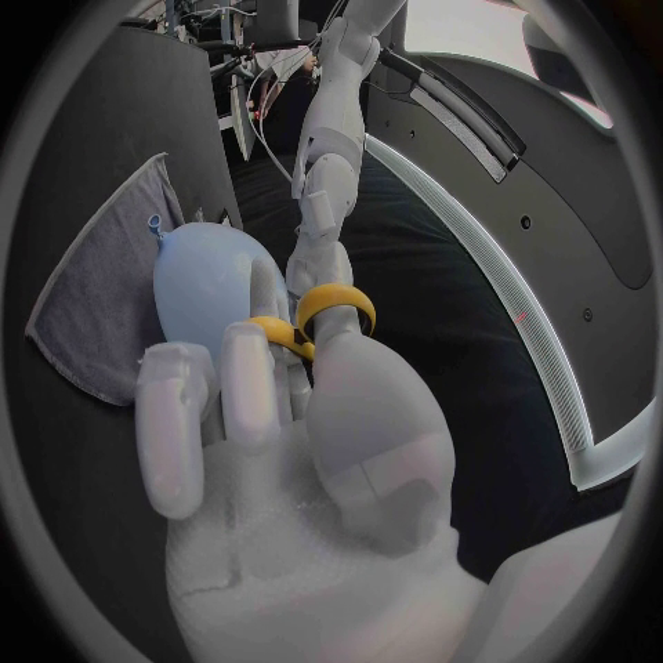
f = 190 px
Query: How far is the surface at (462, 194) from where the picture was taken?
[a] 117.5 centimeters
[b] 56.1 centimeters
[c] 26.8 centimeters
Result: a
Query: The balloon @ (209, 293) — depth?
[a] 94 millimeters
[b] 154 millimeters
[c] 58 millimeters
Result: b
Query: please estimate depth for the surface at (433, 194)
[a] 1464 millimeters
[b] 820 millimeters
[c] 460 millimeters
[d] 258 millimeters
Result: a
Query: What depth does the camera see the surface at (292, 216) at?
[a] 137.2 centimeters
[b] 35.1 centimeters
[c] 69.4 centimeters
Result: a
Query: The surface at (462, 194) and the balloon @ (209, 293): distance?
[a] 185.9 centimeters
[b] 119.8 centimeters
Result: a
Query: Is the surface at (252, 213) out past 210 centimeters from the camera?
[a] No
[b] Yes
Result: a
